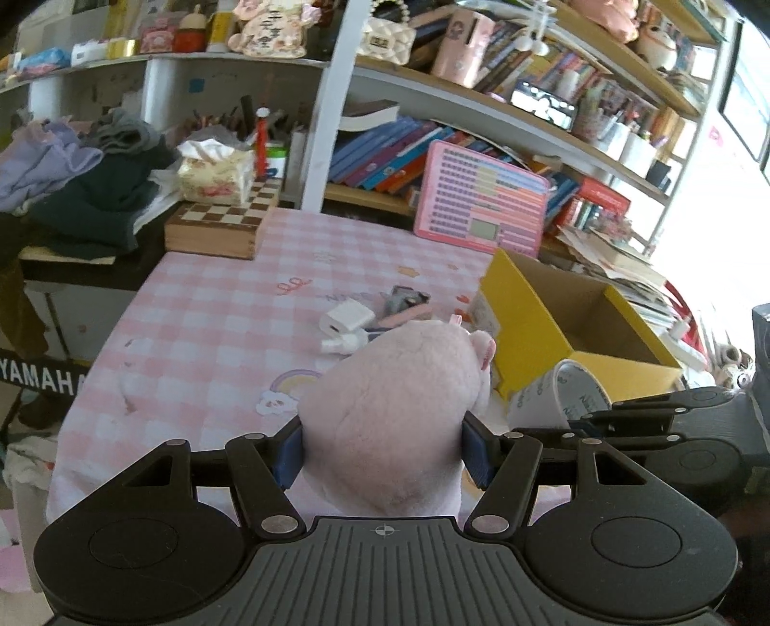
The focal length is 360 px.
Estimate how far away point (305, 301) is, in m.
0.466
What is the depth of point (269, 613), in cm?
3.8
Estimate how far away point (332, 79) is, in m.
0.541
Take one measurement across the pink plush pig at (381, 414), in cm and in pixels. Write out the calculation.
Actual size: about 6.3 cm
Endpoints: (297, 410), (463, 418)
Size in the image = sqrt((463 - 297)^2 + (418 - 410)^2) = 166 px
